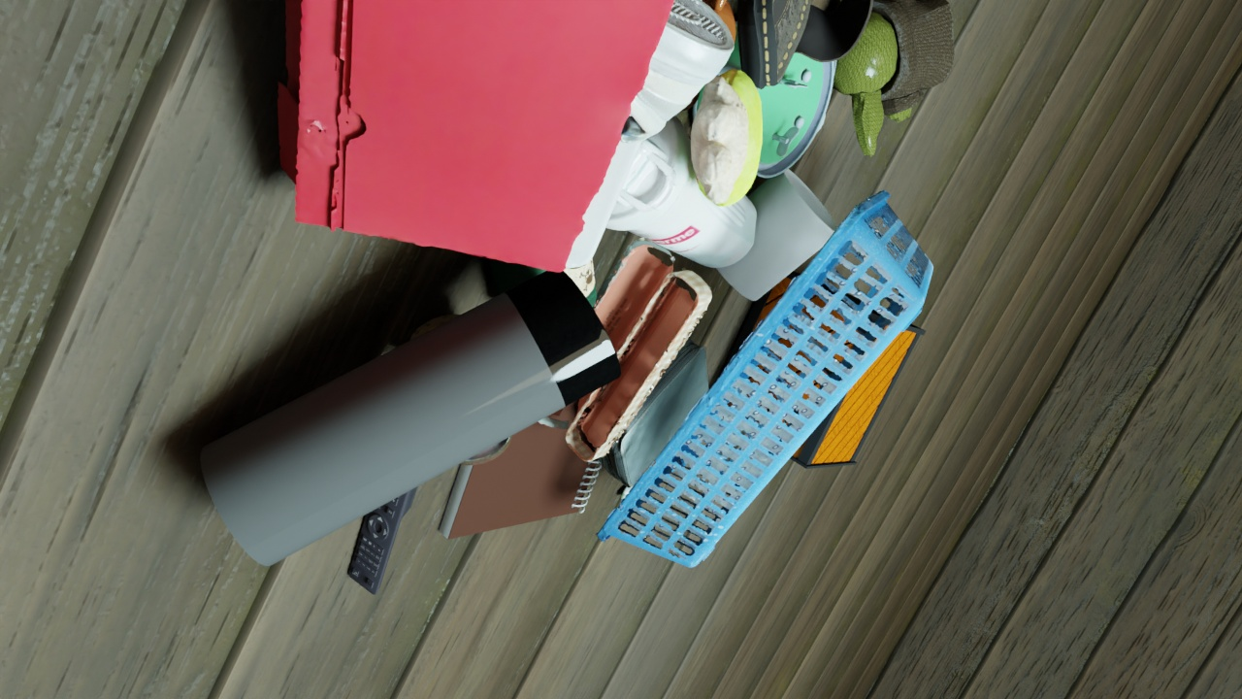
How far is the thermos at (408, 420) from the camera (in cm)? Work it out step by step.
Edges: (220, 518), (599, 317)
Actual size parallel to the image plane ≈ 26.5 cm
Apparent size = √((599 − 220)² + (518 − 317)²) = 429 px
Focal length ≈ 890 px
Depth = focal length × actual size ÷ apparent size = 890 × 26.5 ÷ 429 = 55.0 cm
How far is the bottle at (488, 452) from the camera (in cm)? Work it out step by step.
Edges: (430, 320), (491, 461)
Actual size parallel to the image plane ≈ 11.2 cm
Apparent size = √((491 − 430)² + (461 − 320)²) = 154 px
Depth = focal length × actual size ÷ apparent size = 890 × 11.2 ÷ 154 = 64.7 cm
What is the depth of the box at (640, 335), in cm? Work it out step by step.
Edges: (691, 270), (578, 457)
Actual size parallel to the image plane ≈ 16.9 cm
Apparent size = √((691 − 578)² + (457 − 270)²) = 218 px
Depth = focal length × actual size ÷ apparent size = 890 × 16.9 ÷ 218 = 69.0 cm
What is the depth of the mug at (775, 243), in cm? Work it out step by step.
Edges: (720, 275), (815, 195)
Actual size parallel to the image plane ≈ 11.5 cm
Apparent size = √((815 − 720)² + (275 − 195)²) = 124 px
Depth = focal length × actual size ÷ apparent size = 890 × 11.5 ÷ 124 = 82.5 cm
